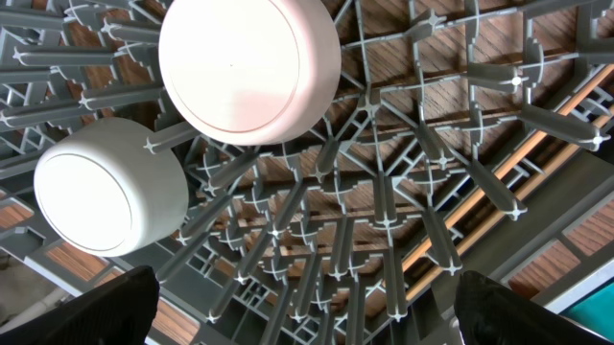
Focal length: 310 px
1. the depth at the white vessel at (111, 197)?
(A) 9 in
(B) 13 in
(C) 20 in
(A) 9 in
2. How far ahead along the tool axis is the rack lattice at (384, 241) from the TCP? Round it.
6 in
3. hand lined up w/ the rack lattice at (384, 241) to within 2 in?
(A) Yes
(B) No
(B) No
